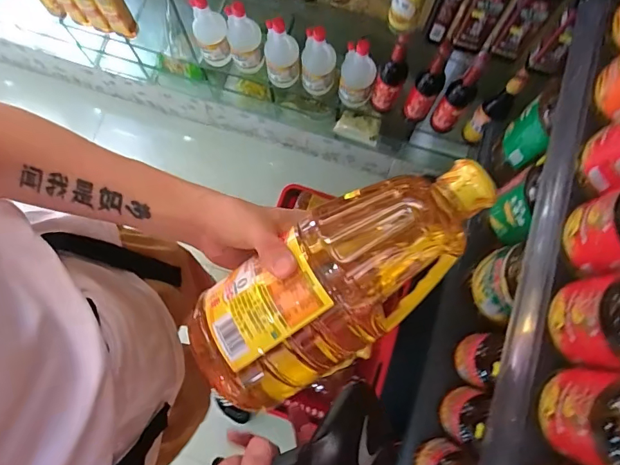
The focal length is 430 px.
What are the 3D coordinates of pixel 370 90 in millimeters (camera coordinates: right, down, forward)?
(160, -375, 1146)

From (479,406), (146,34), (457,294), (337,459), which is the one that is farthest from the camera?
(146,34)

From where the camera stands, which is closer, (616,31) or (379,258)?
(379,258)

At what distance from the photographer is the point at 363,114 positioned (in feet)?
4.341

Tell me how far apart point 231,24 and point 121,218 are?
0.890 m

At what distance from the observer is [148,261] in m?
0.625

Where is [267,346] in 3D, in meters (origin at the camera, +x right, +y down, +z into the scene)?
(-0.031, 0.084, 0.317)

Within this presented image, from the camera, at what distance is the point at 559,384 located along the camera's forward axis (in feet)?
1.638

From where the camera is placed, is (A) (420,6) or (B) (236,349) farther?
(A) (420,6)

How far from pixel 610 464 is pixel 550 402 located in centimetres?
8.2

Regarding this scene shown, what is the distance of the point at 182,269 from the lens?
0.724m

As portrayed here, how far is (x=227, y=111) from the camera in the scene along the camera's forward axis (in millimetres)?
1594

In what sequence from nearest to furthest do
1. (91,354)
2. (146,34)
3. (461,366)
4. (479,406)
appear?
(91,354)
(479,406)
(461,366)
(146,34)

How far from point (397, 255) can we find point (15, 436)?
0.287 m

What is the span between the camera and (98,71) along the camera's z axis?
1.587m

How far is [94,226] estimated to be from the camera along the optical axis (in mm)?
507

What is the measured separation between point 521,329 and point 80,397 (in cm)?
54.1

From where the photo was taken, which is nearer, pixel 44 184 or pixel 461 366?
pixel 44 184

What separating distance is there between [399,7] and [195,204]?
2.253 ft

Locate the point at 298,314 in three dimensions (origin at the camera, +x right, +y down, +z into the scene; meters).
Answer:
(-0.009, 0.060, 0.311)

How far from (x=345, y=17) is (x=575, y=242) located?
961 millimetres

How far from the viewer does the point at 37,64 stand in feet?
5.627

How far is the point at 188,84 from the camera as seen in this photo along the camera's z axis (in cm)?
150.3
